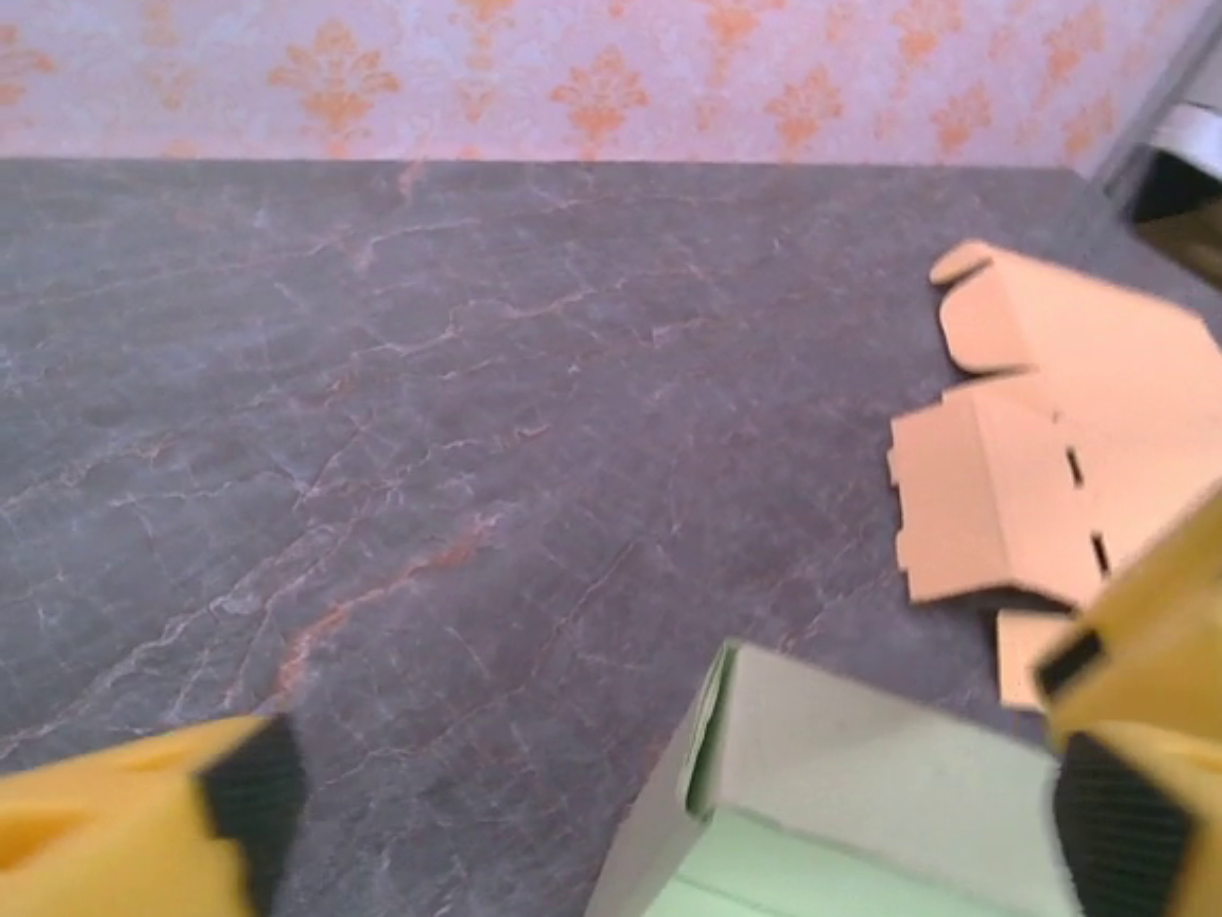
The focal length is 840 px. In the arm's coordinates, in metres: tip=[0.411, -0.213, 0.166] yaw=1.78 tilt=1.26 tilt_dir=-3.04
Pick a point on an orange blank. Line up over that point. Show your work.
Orange blank: at (1061, 448)
Spot straight below the gripper: below the image
Offset right in the image ≈ 0.210 m
Offset up in the image ≈ 0.217 m
Image right, in the arm's axes = (cos(yaw), sin(yaw)) = (cos(1.78), sin(1.78)) = (-0.208, 0.978)
Image up, in the arm's axes = (-sin(yaw), cos(yaw)) = (-0.978, -0.208)
Move = offset right * image right + offset up * image up = 0.210 * (-0.208, 0.978) + 0.217 * (-0.978, -0.208) = (-0.256, 0.160) m
Goal = tip + move = (0.411, -0.213) + (-0.256, 0.160) = (0.155, -0.053) m
Length of the move = sqrt((-0.256)^2 + 0.160^2) = 0.302 m
Lined up before moving (within 0.02 m)? 0.302 >= 0.02, so no
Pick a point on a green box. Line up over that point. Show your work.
Green box: at (849, 809)
Spot straight below the gripper: below the image
Offset right in the image ≈ 0.046 m
Offset up in the image ≈ 0.017 m
Image right, in the arm's axes = (cos(yaw), sin(yaw)) = (cos(1.78), sin(1.78)) = (-0.208, 0.978)
Image up, in the arm's axes = (-sin(yaw), cos(yaw)) = (-0.978, -0.208)
Move = offset right * image right + offset up * image up = 0.046 * (-0.208, 0.978) + 0.017 * (-0.978, -0.208) = (-0.026, 0.041) m
Goal = tip + move = (0.411, -0.213) + (-0.026, 0.041) = (0.385, -0.172) m
Length of the move = sqrt((-0.026)^2 + 0.041^2) = 0.049 m
Lined up before moving (within 0.02 m)? 0.049 >= 0.02, so no
